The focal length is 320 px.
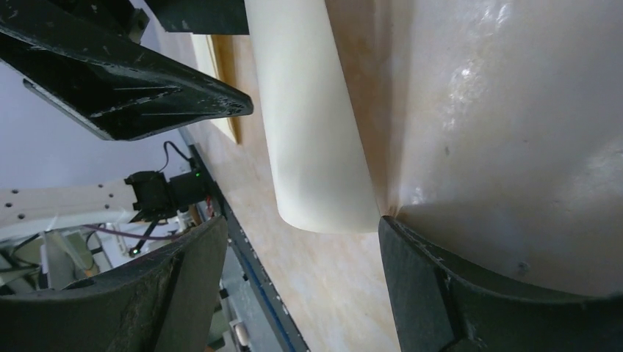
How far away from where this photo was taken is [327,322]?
27.9 cm

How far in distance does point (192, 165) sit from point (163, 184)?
8.9 cm

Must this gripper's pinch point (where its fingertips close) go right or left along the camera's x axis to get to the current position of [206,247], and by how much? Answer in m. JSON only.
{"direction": "left", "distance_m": 0.034}

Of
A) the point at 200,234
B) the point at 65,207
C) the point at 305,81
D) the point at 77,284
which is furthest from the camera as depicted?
the point at 65,207

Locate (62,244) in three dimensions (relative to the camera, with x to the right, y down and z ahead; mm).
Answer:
(-689, 183, 867)

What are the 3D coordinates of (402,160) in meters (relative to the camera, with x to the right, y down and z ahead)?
(0.037, -0.007, 0.131)

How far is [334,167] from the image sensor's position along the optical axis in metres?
0.15

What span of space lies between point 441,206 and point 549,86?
0.06m

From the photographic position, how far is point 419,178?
0.13 meters

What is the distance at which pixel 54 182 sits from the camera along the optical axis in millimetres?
768

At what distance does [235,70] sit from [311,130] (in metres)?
0.17

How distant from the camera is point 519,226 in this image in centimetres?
9.6

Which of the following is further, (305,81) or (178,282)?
(305,81)

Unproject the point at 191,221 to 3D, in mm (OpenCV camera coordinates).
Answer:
(-287, 102, 755)

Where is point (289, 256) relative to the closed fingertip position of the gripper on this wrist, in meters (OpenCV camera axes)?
(-0.019, 0.058, 0.169)

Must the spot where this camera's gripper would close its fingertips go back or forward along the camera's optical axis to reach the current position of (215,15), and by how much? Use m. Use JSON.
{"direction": "forward", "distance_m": 0.034}

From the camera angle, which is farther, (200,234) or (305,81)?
(305,81)

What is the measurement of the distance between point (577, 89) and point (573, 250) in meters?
0.04

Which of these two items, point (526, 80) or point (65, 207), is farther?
point (65, 207)

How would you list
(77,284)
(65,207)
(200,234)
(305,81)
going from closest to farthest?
1. (77,284)
2. (200,234)
3. (305,81)
4. (65,207)

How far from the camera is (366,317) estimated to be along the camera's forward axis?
20.6 cm

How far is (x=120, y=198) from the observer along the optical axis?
50.2cm

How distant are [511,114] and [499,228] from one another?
0.04 m

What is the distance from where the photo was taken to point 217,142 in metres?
0.45

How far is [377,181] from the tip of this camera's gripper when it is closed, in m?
0.04

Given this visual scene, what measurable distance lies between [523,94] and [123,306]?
10.8 cm

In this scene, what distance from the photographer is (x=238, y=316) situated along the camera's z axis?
912 millimetres
